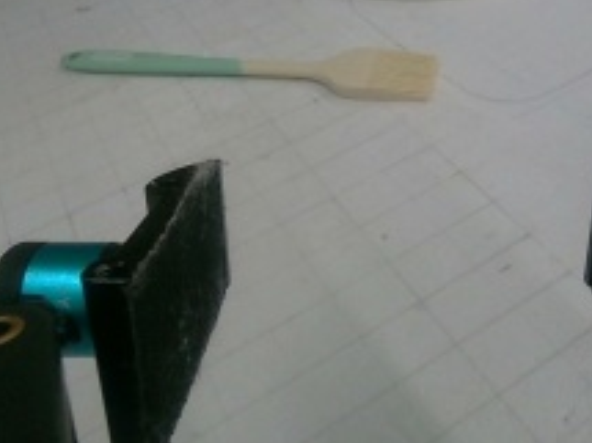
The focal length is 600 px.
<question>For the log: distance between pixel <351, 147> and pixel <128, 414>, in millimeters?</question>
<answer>Looks like 193 mm.</answer>
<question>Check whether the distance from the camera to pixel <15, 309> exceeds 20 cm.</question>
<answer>No</answer>
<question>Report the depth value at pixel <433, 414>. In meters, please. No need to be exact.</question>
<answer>It's 0.17 m away.</answer>
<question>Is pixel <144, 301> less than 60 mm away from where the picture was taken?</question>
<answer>No</answer>
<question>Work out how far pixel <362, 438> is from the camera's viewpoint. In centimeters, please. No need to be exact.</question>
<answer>Close to 17 cm.</answer>
